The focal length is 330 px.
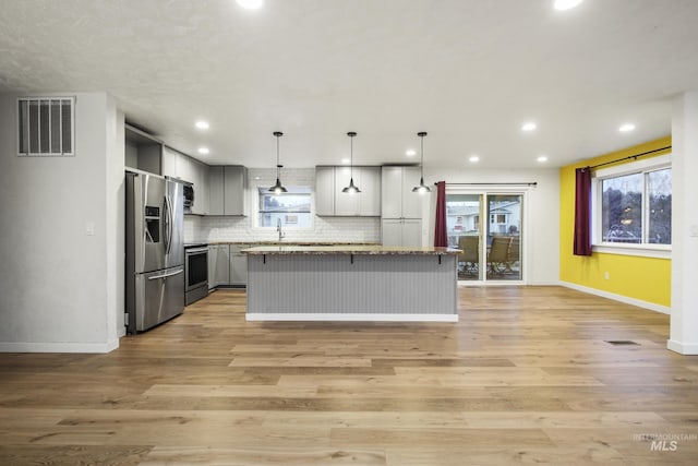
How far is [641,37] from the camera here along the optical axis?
84.1 inches

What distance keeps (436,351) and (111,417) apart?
251 cm

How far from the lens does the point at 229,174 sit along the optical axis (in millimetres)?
6477

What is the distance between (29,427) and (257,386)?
1.28m

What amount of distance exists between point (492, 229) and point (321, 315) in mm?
4341

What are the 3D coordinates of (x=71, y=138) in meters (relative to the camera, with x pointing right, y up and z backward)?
(-2.57, 0.88, -3.07)

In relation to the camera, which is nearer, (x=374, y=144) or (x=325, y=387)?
(x=325, y=387)

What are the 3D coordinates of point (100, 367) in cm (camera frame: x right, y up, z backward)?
(-207, -112, -277)

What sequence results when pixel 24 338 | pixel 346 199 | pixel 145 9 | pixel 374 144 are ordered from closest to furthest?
pixel 145 9 → pixel 24 338 → pixel 374 144 → pixel 346 199

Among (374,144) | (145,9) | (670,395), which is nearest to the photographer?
(145,9)

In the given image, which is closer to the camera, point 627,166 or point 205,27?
point 205,27

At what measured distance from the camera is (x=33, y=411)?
2072 millimetres

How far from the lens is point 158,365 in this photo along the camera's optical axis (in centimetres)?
280

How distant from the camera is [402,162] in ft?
19.8

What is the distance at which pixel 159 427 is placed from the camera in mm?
1909

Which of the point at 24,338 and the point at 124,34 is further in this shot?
the point at 24,338

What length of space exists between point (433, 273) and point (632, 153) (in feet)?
12.5

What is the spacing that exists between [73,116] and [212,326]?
8.30 ft

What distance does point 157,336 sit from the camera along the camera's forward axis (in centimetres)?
357

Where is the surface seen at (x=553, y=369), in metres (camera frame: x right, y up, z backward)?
(1.67, -1.11, -2.71)

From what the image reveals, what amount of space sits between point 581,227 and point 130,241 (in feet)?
22.4

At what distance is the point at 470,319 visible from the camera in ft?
13.9

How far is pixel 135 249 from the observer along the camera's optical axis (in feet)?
11.7
